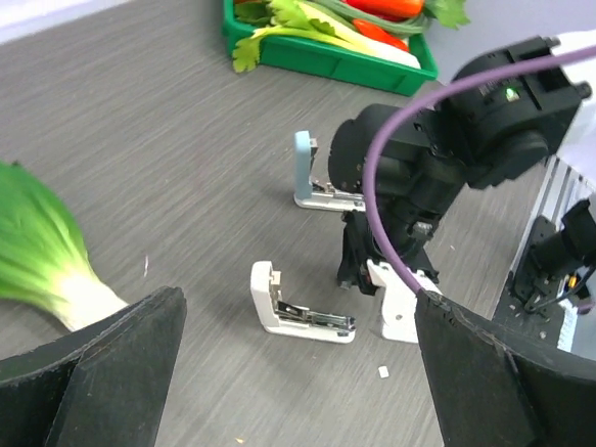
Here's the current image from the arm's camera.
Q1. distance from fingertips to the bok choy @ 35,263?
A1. The bok choy @ 35,263 is 279 millimeters away.

